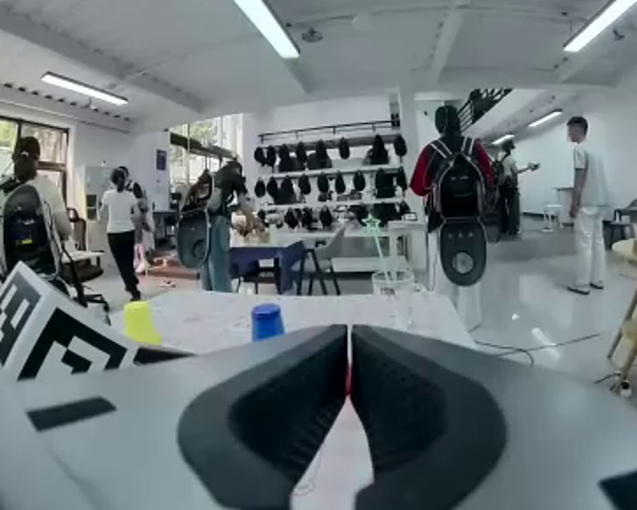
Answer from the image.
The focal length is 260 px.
**What depth does the camera see point <135, 4> at?**
~1.47 m.

**What's the z-distance of point <139, 86> from the camera?**
~2.74 m.

**How far is point <569, 148> from me, looking through this camera?**
~3.35 m.

